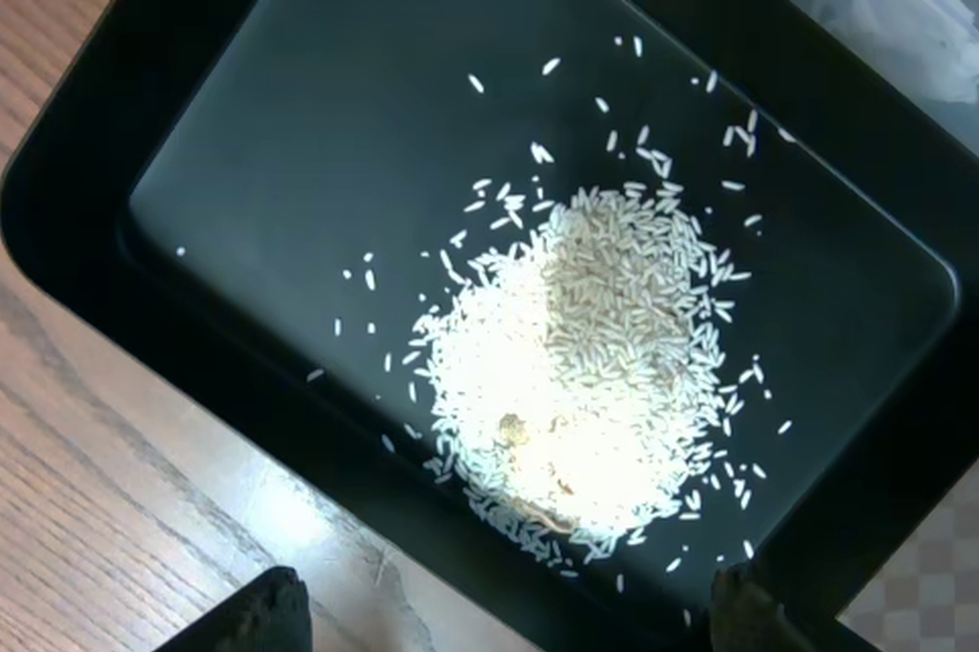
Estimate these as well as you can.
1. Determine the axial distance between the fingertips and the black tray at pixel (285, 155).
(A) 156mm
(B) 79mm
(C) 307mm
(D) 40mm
(A)
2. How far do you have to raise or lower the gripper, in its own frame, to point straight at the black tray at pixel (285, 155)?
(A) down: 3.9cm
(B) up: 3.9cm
(B)
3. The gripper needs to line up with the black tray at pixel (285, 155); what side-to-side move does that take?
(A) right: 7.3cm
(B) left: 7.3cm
(B)
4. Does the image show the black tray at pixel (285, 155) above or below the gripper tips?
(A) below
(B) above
(B)
